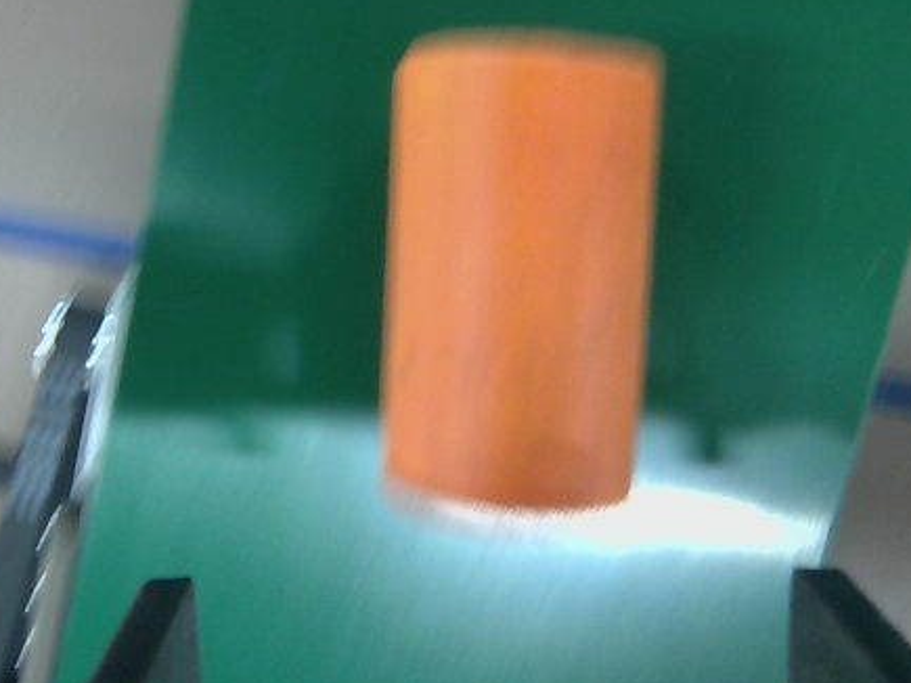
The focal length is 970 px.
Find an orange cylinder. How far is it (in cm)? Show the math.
Pixel: (526, 133)
Edge pixels: (388, 261), (647, 277)
Apparent size = √((647 - 388)² + (277 - 261)²) = 259 px
Physical size ≈ 5.0 cm
Distance from the camera = focal length · physical size / apparent size = 970 · 5.0 / 259 = 18.7 cm
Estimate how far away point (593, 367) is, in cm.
17.9
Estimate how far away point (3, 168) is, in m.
0.30
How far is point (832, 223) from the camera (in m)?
0.21
